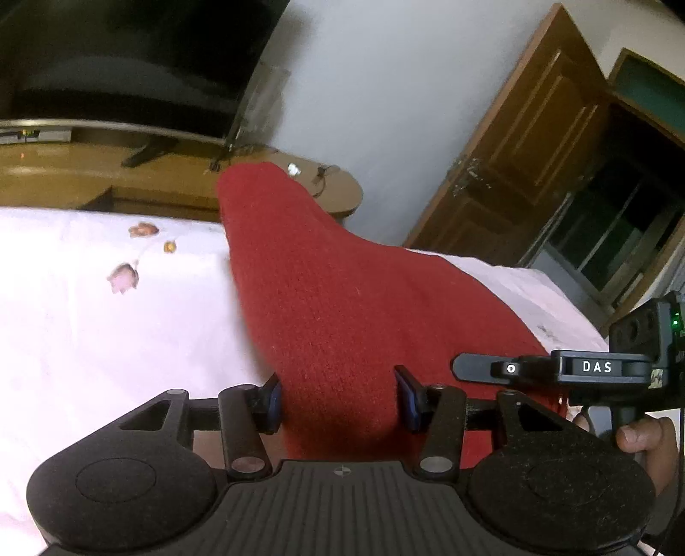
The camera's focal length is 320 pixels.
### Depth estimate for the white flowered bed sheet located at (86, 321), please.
20.1 cm.

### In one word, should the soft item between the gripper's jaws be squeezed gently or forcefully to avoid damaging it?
Gently

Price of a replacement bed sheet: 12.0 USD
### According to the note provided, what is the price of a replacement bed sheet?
The price of a replacement bed sheet is 12.0 USD.

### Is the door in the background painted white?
No, it is brown.

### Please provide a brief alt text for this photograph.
A black gripper holds up a soft red item in a room with a bed and a wooden door.

